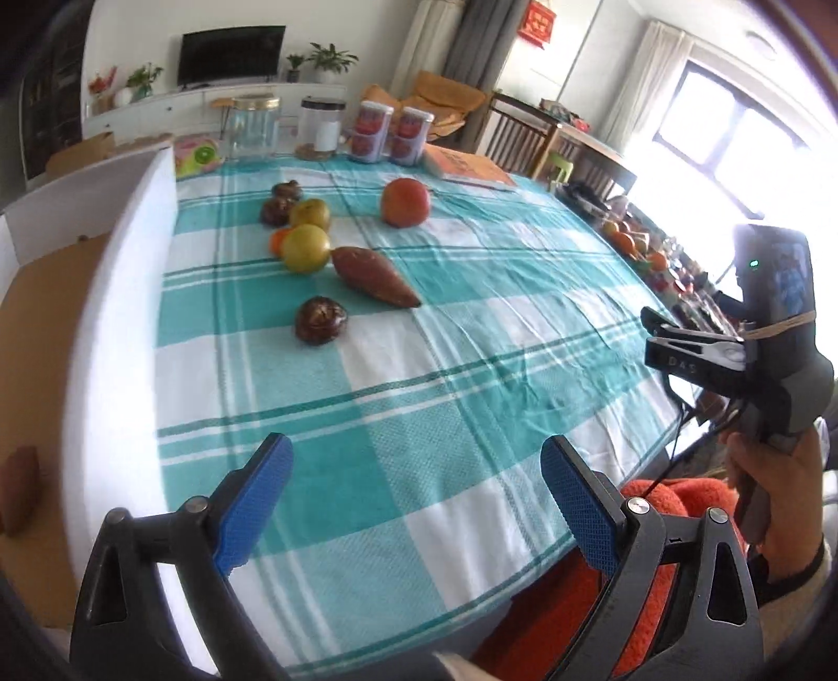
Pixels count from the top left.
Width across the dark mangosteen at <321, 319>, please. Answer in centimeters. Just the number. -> 4.1
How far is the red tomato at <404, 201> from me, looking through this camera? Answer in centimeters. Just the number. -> 37.8
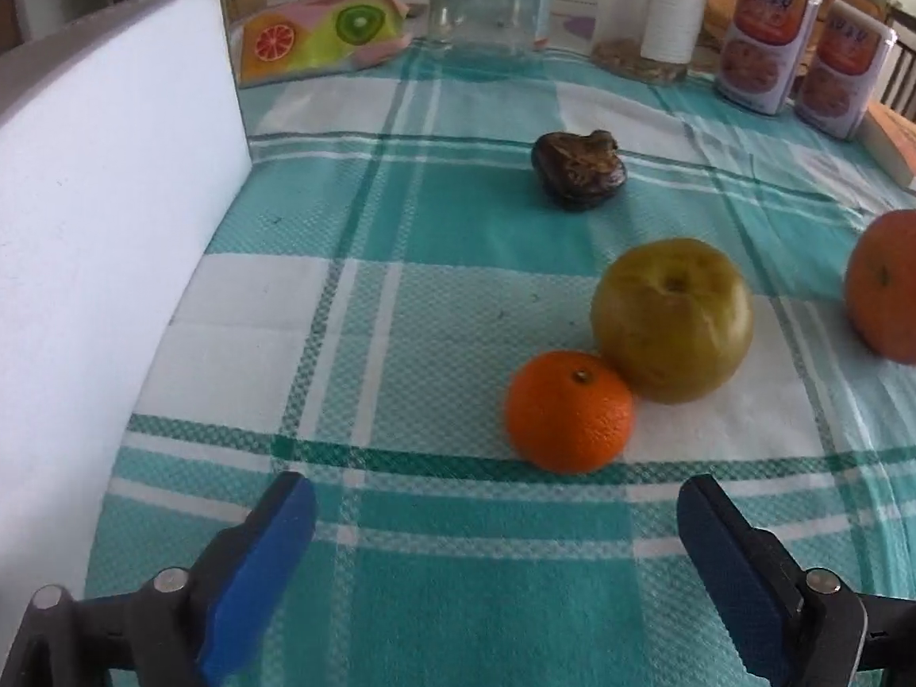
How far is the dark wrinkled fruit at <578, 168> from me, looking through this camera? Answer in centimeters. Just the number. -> 19.6
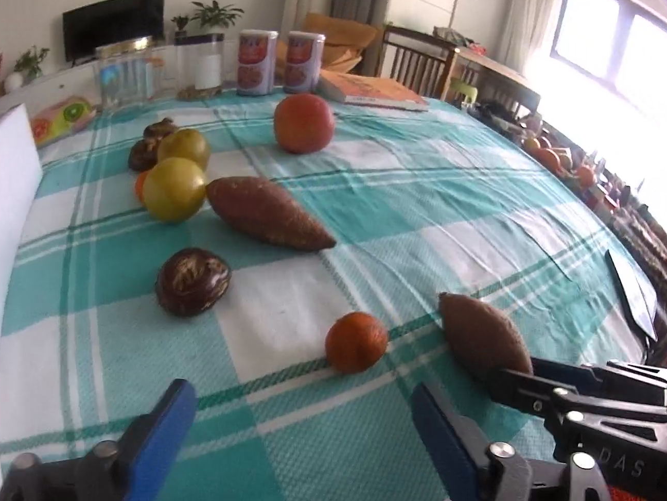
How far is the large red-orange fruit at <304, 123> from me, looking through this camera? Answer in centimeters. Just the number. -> 28.5
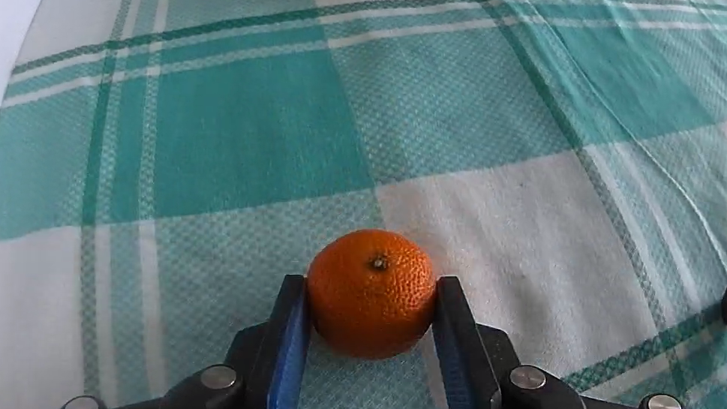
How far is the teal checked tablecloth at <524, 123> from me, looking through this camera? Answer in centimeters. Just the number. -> 17.3
